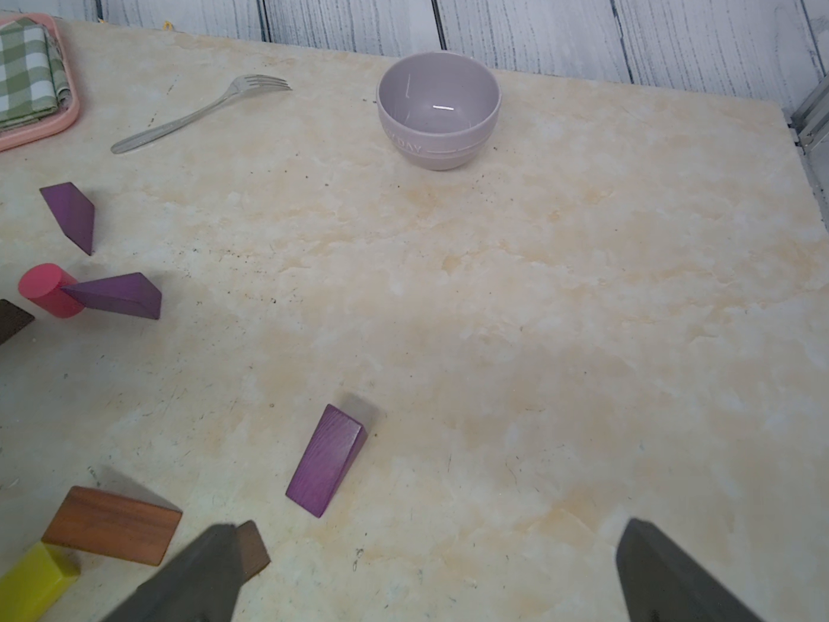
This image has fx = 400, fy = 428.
| the lone purple wedge width (real) | 31 mm |
| the lilac bowl width (real) | 114 mm |
| camera depth of the table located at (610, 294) | 341 mm |
| camera proximity the pink cylinder vs the lilac bowl | the pink cylinder |
